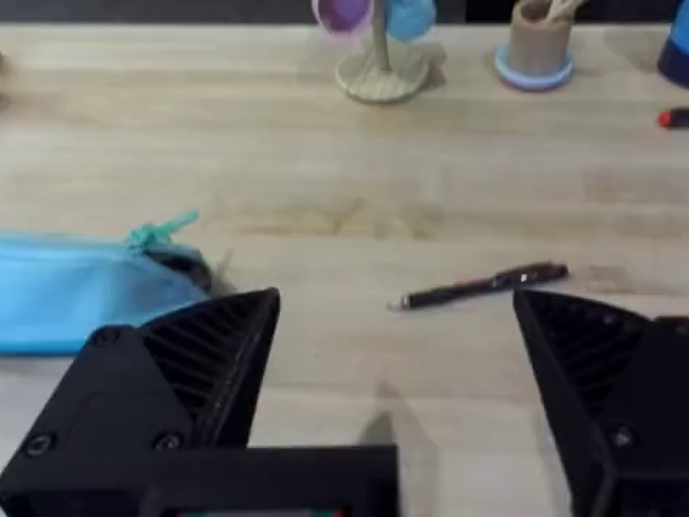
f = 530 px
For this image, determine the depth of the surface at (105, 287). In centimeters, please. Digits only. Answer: 36.1
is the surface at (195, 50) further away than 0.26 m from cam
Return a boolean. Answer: true
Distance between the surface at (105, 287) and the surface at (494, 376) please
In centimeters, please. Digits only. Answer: 27.1
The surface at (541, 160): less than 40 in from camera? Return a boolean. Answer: true
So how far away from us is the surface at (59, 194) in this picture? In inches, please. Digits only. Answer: 20.4
